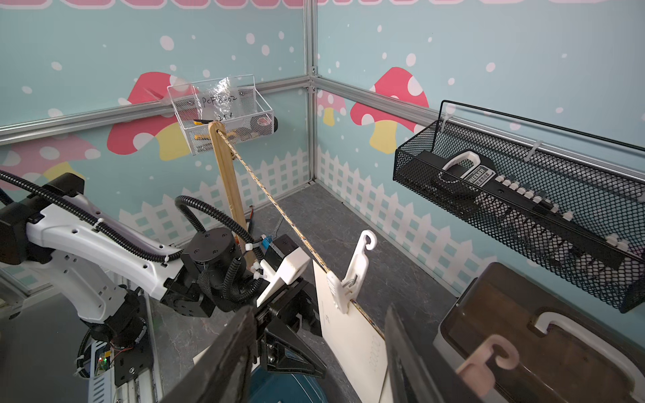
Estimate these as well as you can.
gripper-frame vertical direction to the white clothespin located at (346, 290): Down.
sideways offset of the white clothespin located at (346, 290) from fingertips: Right 2.2 centimetres.
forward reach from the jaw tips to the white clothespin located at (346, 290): 7.1 centimetres.
